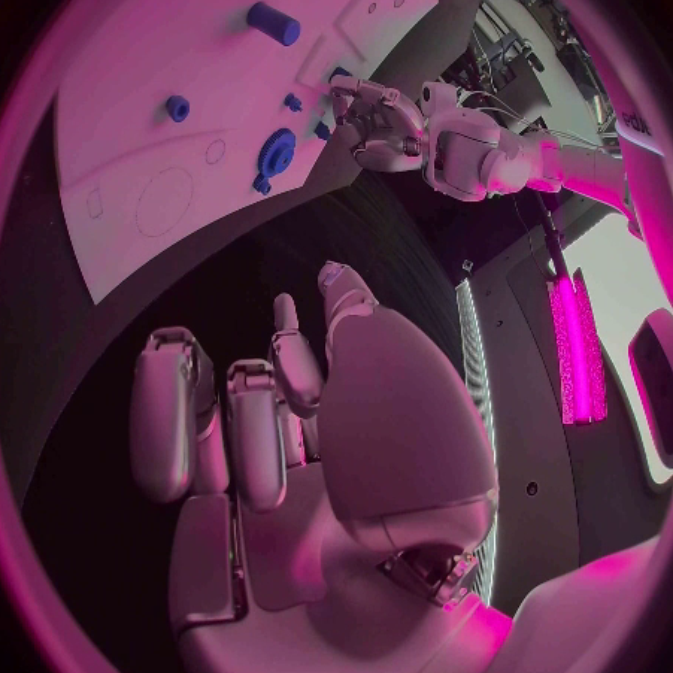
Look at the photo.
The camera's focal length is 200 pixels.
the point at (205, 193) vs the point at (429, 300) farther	the point at (429, 300)
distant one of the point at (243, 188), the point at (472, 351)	the point at (472, 351)
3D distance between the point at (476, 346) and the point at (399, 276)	3.5 ft
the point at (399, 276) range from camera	5.0 ft
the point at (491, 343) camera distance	5.3 ft
